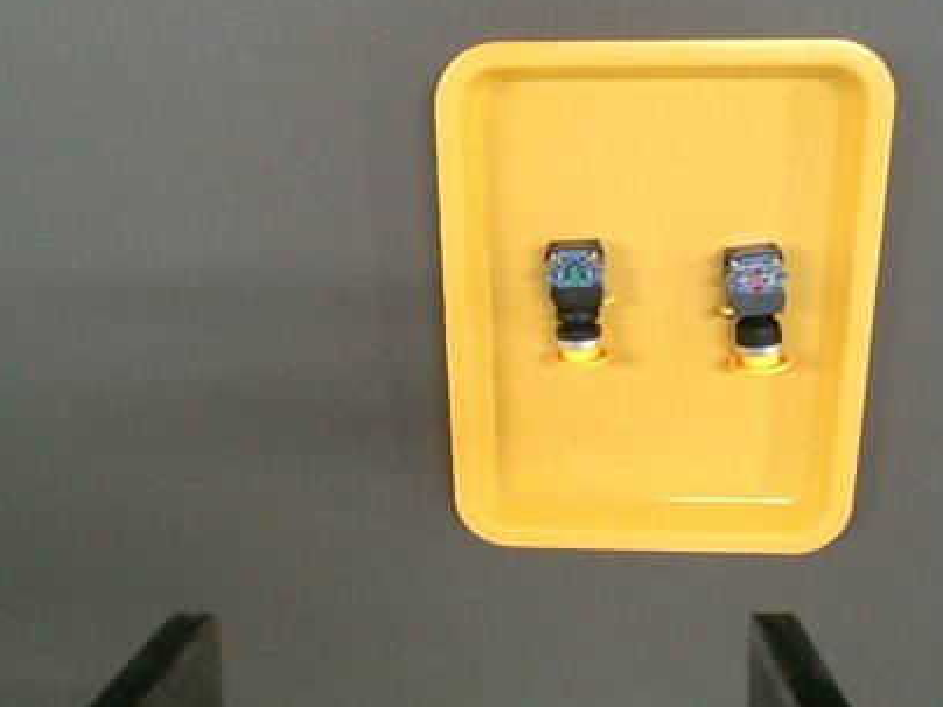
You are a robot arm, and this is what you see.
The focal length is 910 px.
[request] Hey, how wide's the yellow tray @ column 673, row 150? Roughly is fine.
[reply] ~26 centimetres
